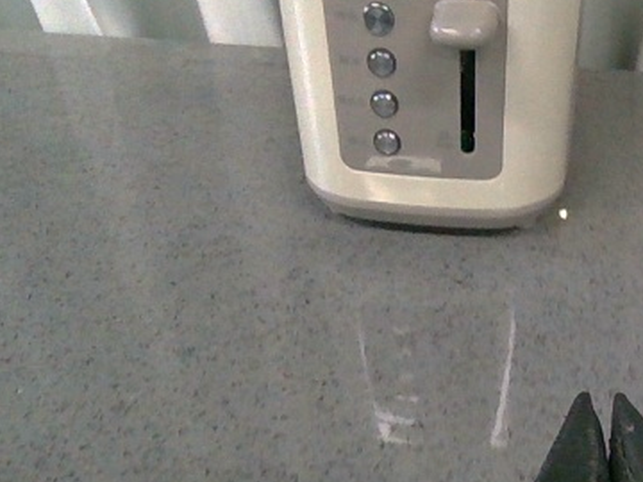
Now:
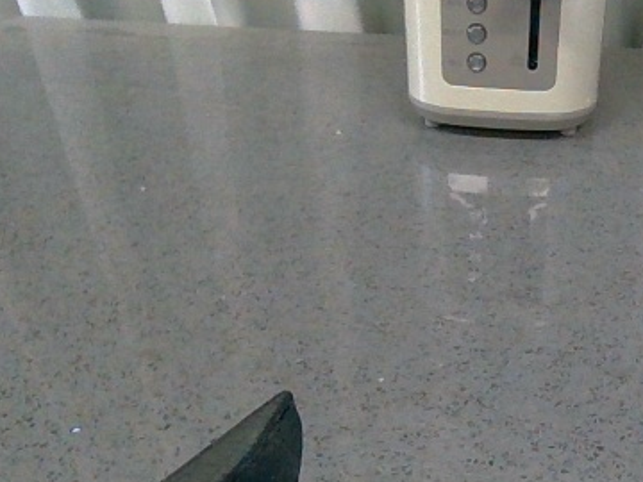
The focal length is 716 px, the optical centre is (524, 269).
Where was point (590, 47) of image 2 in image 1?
[551, 118]
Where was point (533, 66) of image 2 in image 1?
[468, 149]
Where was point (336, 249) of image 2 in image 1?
[140, 479]
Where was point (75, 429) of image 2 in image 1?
out of view
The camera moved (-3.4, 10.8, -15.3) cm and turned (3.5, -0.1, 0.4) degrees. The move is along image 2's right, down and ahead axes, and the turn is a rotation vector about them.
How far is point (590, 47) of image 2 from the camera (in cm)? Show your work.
In image 1: (551, 118)
Lens distortion: small
Without the rotation = (551, 118) rotated by (-3.5, 0.1, -0.4) degrees = (551, 163)
Parallax in y = 163 - 47 = 116 px
Pixels from centre = 163 - 269 = -106 px
Depth = (focal length * move down - pixels from centre * move ahead) / parallax = (716 * 10.8 - (-106) * (-15.3)) / 116 = (7732.8 - 1621.8) / 116 = 6111 / 116 = 52.7 cm
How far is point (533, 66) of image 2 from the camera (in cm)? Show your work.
In image 1: (468, 149)
Lens distortion: small
Without the rotation = (468, 149) rotated by (-3.5, 0.1, -0.4) degrees = (469, 194)
Parallax in y = 194 - 66 = 128 px
Pixels from centre = 194 - 269 = -75 px
Depth = (focal length * move down - pixels from centre * move ahead) / parallax = (716 * 10.8 - (-75) * (-15.3)) / 128 = (7732.8 - 1147.5) / 128 = 6585.3 / 128 = 51.4 cm
